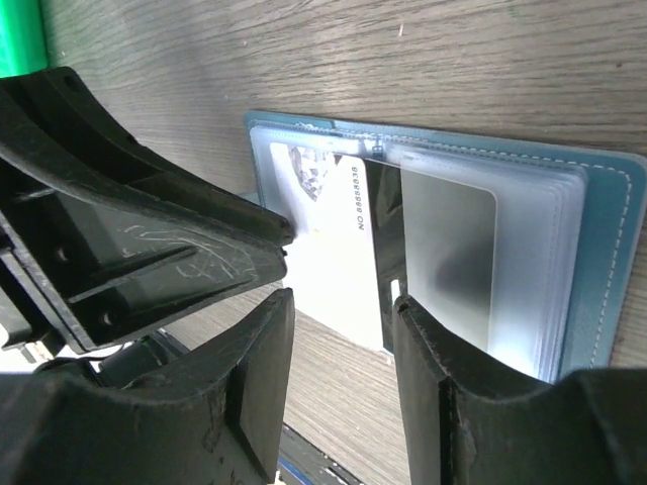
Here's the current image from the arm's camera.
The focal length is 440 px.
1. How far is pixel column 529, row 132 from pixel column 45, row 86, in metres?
0.177 metres
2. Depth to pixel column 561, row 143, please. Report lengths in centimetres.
10.7 centimetres
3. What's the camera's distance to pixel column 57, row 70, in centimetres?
18.3 centimetres
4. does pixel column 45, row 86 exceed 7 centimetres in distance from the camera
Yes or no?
yes
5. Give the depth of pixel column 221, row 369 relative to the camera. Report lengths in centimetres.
8.3 centimetres
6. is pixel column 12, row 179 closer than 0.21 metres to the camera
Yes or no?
yes
